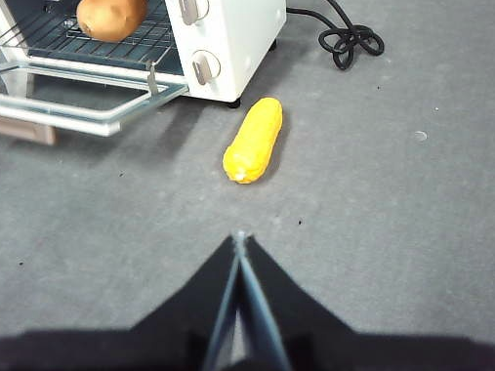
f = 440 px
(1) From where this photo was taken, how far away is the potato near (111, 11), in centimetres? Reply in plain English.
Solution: The potato near (111, 11) sits about 50.0 cm away.
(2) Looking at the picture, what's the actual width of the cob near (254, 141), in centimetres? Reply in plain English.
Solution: Something like 4.3 cm.
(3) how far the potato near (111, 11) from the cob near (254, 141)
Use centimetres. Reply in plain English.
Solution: 22.2 cm or so.
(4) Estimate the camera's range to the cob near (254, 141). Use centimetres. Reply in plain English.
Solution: That's 46.5 cm.
